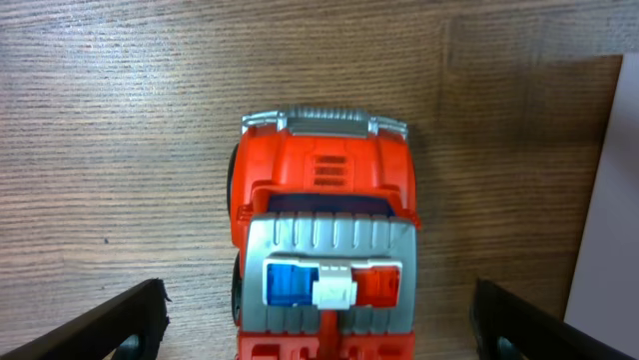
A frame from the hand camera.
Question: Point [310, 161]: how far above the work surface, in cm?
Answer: 4.5cm.

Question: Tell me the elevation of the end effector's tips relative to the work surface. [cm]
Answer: 4.9cm.

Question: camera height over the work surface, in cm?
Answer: 13.1cm.

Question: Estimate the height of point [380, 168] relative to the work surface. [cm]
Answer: 4.3cm.

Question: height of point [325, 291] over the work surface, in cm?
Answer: 7.1cm.

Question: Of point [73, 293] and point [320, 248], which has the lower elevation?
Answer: Point [73, 293].

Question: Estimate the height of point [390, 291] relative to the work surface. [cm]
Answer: 6.8cm.

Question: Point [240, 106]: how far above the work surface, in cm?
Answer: 0.0cm.

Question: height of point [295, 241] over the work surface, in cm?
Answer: 6.4cm.

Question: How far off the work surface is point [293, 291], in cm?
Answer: 6.8cm.

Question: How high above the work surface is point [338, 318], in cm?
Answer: 6.7cm.

